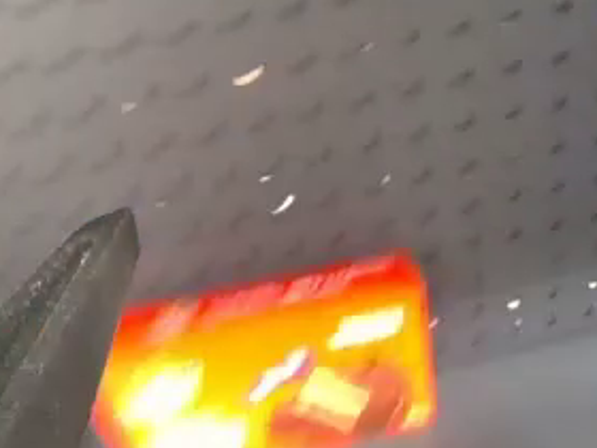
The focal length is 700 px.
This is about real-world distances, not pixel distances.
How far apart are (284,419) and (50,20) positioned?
0.749ft

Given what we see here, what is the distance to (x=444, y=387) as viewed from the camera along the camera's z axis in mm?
428

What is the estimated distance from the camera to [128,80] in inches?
12.70

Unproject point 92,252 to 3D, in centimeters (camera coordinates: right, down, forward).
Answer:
(-2.9, 0.4, 10.3)

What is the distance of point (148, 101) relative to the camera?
0.329m

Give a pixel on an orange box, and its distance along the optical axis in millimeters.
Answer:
(267,370), 367 millimeters

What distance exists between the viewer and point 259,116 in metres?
0.340

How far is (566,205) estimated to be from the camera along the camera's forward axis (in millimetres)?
387

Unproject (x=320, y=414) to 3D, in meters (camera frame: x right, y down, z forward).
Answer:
(0.013, 0.107, 0.389)

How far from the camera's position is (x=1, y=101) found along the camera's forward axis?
0.320 meters

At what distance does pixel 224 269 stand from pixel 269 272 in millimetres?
24

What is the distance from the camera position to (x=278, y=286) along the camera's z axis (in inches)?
15.05

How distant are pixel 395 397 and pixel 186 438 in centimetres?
11.8

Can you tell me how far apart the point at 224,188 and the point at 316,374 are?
0.109 meters

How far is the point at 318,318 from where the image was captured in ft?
1.168
